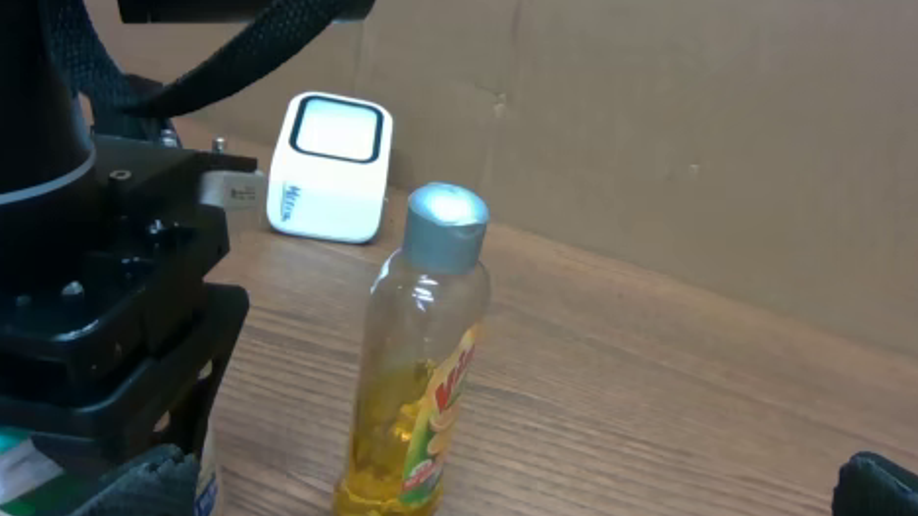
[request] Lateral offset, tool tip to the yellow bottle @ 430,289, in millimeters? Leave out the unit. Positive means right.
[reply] -39
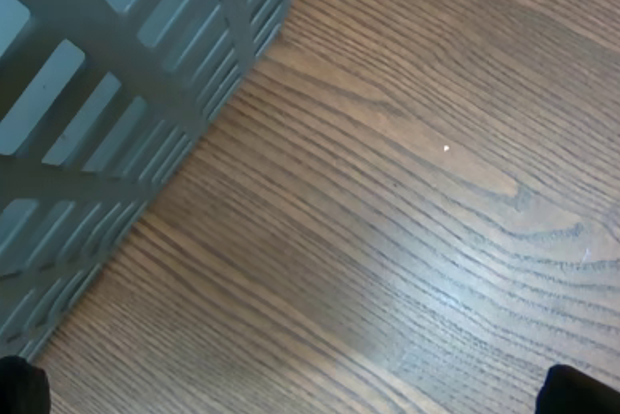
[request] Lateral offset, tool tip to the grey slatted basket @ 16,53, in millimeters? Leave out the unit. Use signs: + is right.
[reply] -52
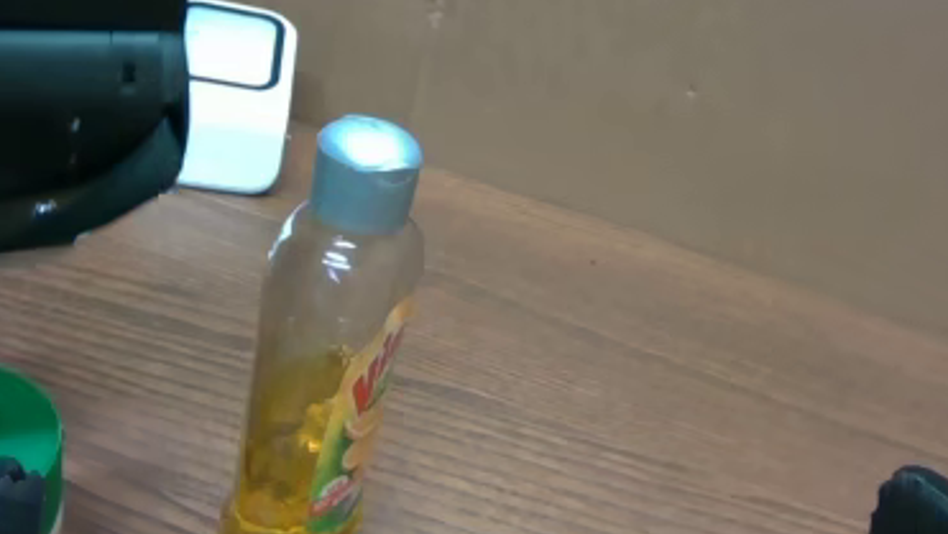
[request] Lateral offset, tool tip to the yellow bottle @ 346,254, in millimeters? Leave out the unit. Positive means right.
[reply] -39
